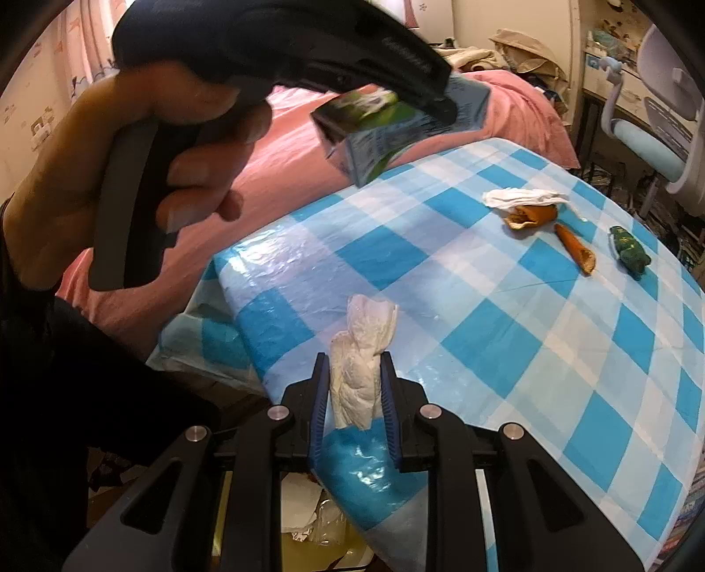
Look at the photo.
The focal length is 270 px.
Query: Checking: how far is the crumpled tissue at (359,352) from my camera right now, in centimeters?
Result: around 12.8 cm
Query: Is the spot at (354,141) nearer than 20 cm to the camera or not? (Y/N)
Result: Y
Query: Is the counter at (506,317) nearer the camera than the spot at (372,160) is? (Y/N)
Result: N
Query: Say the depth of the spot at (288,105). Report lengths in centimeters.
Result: around 48.4 cm
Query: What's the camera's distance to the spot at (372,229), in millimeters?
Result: around 238 mm
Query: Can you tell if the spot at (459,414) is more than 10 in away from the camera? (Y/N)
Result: N
